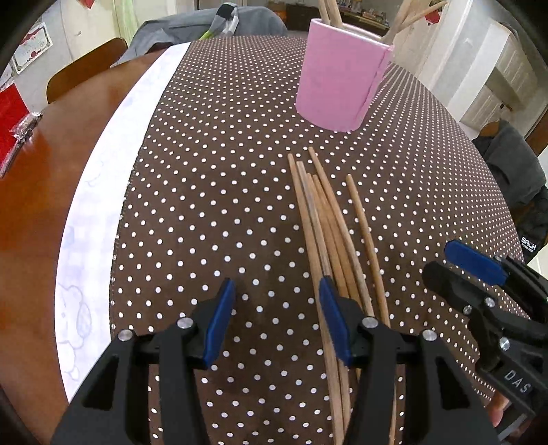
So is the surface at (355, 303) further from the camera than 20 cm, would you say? No.
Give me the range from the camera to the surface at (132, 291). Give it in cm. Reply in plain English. About 11.6 cm from the camera.
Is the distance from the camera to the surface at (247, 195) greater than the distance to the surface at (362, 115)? No.
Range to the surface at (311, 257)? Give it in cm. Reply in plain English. 13.8 cm.
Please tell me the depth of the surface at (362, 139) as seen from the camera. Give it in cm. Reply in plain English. Close to 19.9 cm.
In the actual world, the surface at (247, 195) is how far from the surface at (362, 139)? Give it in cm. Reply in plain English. Somewhere around 14.2 cm.
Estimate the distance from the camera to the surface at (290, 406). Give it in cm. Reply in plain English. The surface at (290, 406) sits about 9.7 cm away.
